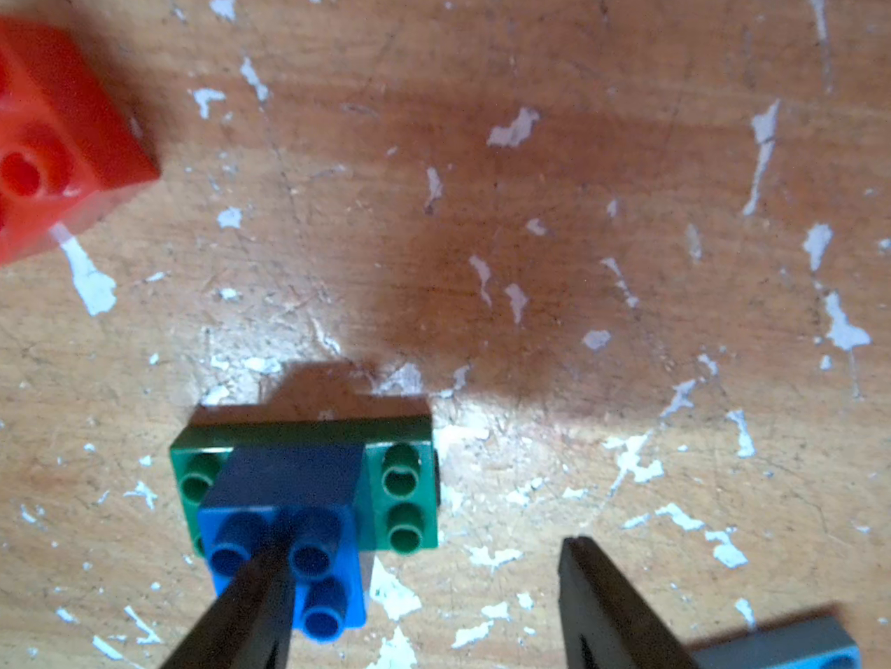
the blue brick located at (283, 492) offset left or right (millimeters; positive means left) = 30
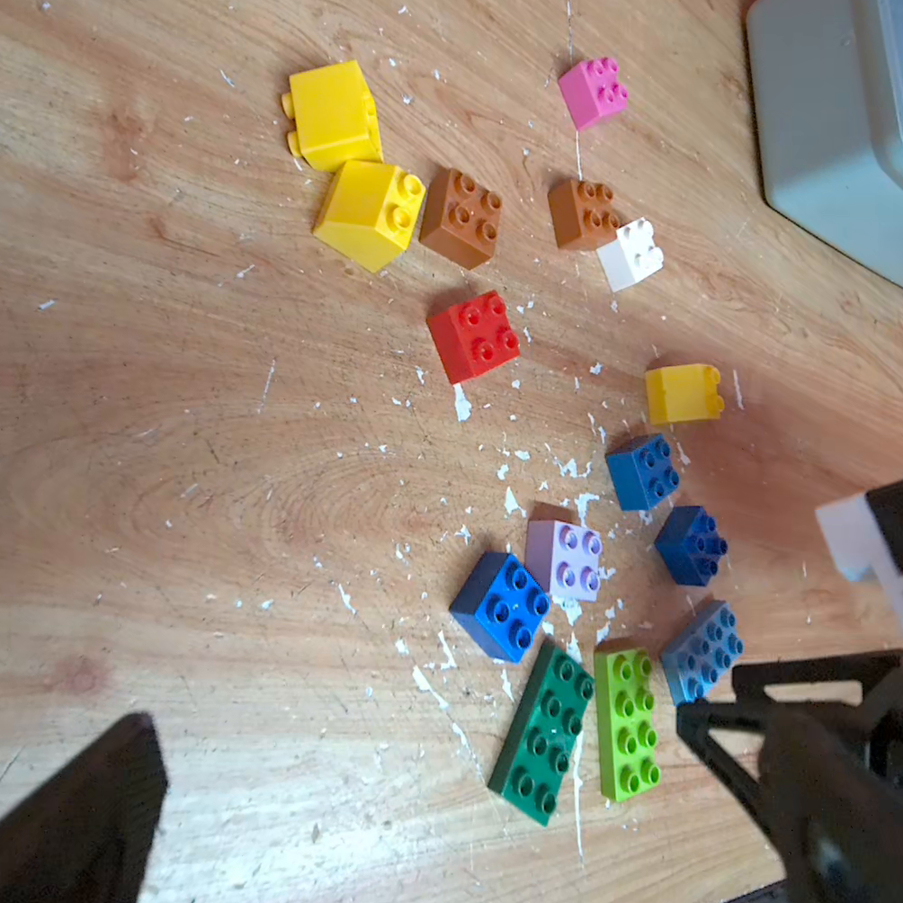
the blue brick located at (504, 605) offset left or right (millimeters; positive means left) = -21
